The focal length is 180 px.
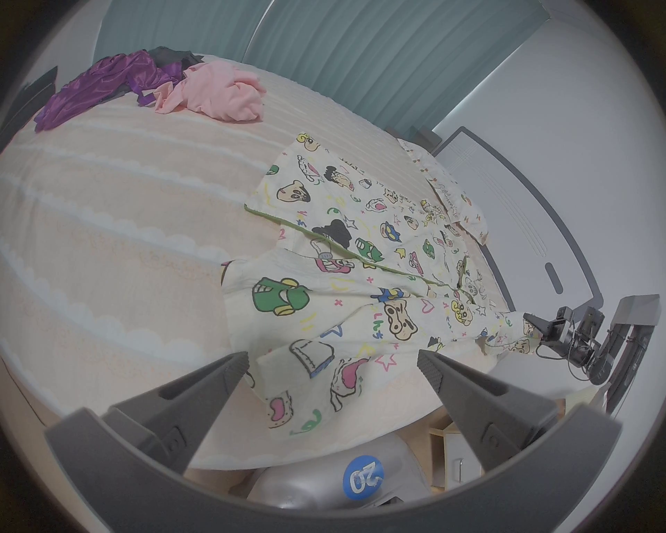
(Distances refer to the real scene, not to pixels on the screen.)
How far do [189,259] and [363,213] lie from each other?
0.807 feet

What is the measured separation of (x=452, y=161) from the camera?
1.047 meters

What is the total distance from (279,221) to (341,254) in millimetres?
77

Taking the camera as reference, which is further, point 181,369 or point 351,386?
point 351,386

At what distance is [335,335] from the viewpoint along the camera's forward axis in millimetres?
142

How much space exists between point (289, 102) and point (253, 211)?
0.535 metres

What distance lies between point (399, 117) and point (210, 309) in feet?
6.198

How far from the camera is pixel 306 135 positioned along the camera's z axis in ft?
0.922

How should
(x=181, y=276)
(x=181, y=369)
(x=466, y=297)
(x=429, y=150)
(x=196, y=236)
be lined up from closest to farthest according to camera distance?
1. (x=181, y=369)
2. (x=181, y=276)
3. (x=196, y=236)
4. (x=466, y=297)
5. (x=429, y=150)

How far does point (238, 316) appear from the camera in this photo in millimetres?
113

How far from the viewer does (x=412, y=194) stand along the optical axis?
505 millimetres

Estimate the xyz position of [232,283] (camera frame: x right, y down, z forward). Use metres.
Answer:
(-0.071, 0.012, 0.120)

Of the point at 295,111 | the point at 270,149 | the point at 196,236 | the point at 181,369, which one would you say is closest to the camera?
the point at 181,369

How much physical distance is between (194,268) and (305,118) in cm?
50.0

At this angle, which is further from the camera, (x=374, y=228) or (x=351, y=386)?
(x=374, y=228)

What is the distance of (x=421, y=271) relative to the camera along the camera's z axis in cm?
28.2

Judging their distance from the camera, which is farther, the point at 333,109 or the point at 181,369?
the point at 333,109

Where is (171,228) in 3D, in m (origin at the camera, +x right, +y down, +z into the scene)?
(-0.135, -0.032, 0.118)

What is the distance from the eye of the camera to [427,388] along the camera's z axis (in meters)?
0.177

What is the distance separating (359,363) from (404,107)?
1.865m

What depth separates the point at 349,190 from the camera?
29.5 cm

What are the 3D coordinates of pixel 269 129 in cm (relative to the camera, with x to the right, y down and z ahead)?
(-11.7, -25.8, 27.8)

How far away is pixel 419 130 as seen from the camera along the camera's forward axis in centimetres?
130.0
